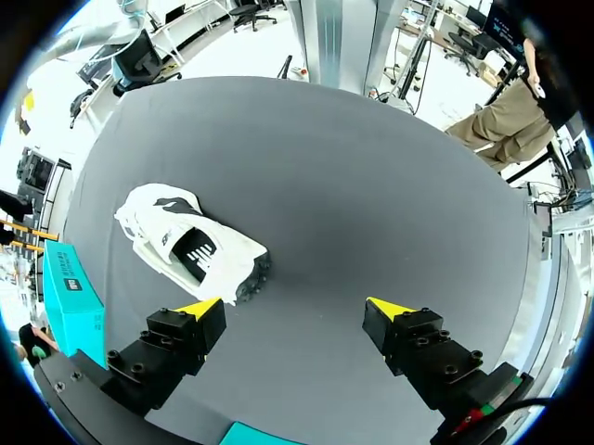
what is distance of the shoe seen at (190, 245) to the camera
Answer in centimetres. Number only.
23.6
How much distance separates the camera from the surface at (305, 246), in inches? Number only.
10.2
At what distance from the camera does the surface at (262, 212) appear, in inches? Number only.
10.8
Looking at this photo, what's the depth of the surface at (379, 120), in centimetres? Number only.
28.8
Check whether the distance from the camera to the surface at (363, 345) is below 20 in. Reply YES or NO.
YES
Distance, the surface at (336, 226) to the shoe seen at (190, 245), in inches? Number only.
7.8
